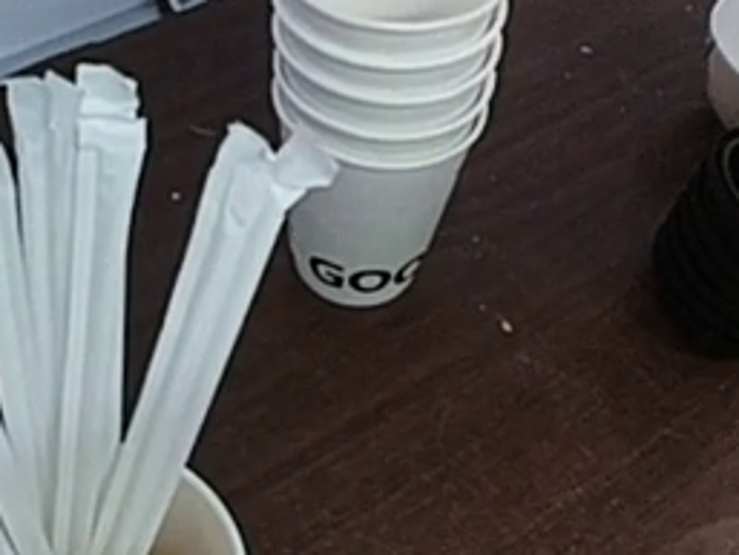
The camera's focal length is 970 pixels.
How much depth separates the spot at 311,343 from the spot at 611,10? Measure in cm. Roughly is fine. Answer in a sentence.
The difference in camera distance, the spot at 611,10 minus the spot at 311,343, is 18cm.
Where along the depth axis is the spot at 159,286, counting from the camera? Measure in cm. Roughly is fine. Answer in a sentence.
The spot at 159,286 lies at roughly 45cm from the camera.
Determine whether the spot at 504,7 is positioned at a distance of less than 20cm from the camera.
Nope
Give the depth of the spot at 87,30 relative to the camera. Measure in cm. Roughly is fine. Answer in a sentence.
The spot at 87,30 appears at a camera distance of 58cm.
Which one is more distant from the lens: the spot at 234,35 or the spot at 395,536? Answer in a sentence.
Between the spot at 234,35 and the spot at 395,536, the more distant from the lens is the spot at 234,35.
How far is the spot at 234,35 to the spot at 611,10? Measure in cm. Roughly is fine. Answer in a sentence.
The spot at 234,35 and the spot at 611,10 are 25cm apart.
